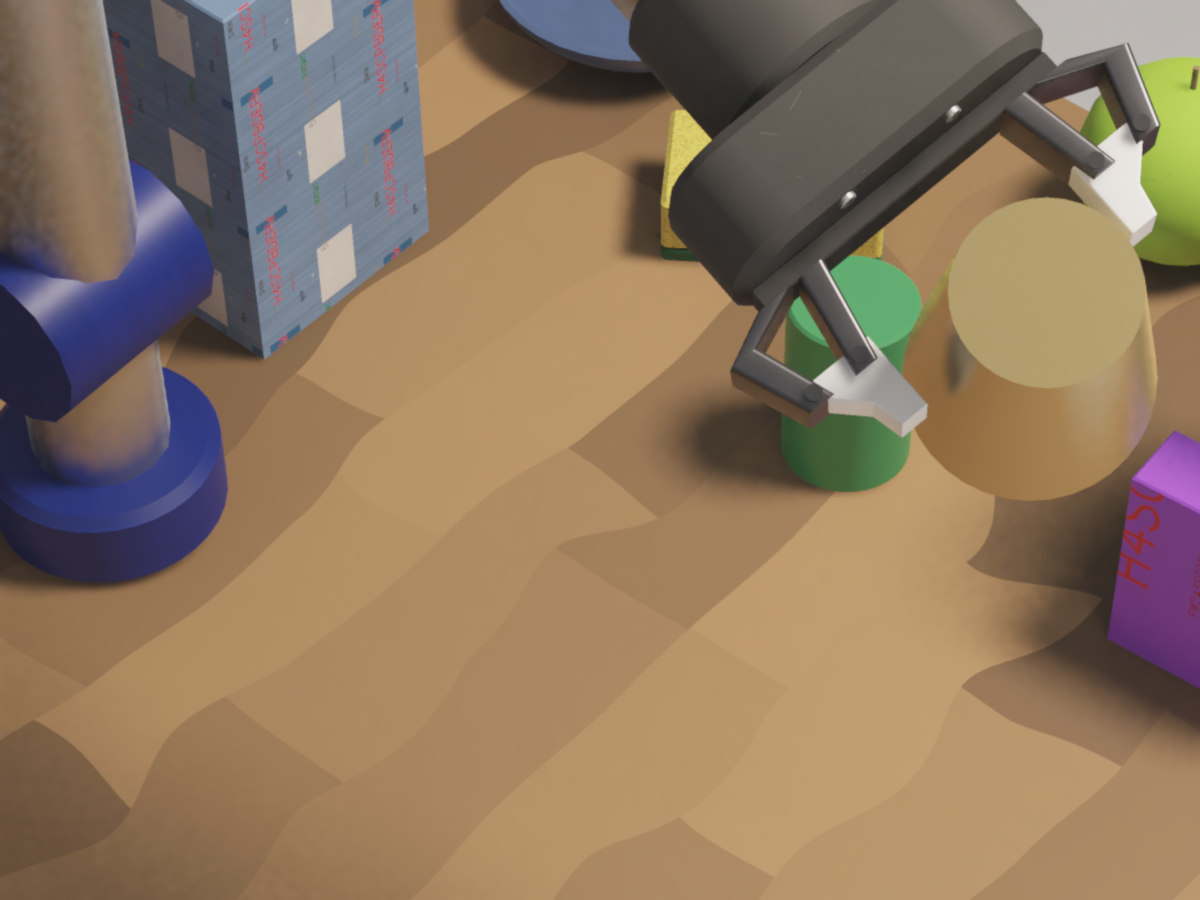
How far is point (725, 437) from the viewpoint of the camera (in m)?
1.271

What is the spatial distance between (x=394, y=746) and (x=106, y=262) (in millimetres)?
192

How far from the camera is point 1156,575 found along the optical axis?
1164 millimetres

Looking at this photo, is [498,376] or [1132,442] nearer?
[1132,442]

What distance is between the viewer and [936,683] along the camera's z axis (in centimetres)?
119.2

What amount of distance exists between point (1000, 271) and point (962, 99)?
0.179 ft

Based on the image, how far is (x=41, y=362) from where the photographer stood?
114.3 cm

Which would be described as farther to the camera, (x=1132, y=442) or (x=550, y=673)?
(x=550, y=673)

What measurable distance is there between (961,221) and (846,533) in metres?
0.170

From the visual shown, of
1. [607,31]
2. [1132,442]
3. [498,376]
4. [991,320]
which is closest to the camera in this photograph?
[991,320]

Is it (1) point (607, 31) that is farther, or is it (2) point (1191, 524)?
(1) point (607, 31)

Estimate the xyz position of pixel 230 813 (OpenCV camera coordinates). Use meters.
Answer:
(-0.125, 0.123, 1.158)

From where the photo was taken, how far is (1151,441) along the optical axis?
126.7cm

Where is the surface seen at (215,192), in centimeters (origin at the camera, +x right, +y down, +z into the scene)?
(-14.0, -9.4, 125.0)

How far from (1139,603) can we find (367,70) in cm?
34.1

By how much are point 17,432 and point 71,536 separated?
5.0 centimetres

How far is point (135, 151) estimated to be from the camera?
1273 mm

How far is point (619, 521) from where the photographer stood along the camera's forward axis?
1244 mm

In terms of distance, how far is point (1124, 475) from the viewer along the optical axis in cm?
125.6

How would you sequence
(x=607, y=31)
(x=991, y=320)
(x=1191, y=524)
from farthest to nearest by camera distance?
(x=607, y=31) > (x=1191, y=524) > (x=991, y=320)

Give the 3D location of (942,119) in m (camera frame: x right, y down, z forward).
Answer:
(0.085, -0.082, 0.853)

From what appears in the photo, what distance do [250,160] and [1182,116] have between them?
1.136 feet

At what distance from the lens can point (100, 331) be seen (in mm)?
1143
